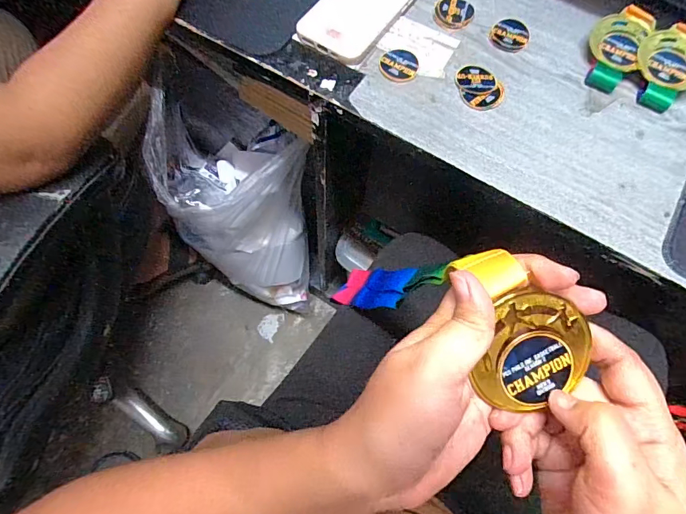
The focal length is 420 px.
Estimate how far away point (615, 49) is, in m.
0.409
